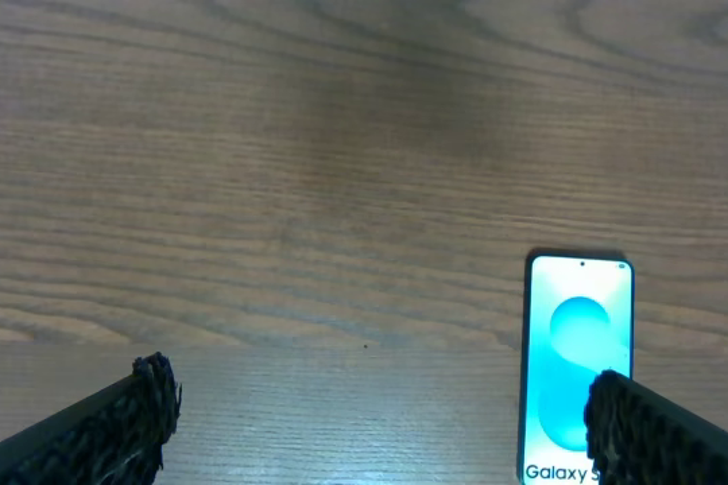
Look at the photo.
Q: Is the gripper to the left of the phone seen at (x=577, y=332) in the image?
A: yes
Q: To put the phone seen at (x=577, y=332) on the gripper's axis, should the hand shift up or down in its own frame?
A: down
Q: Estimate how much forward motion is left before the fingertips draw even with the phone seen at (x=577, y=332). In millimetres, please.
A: about 169 millimetres
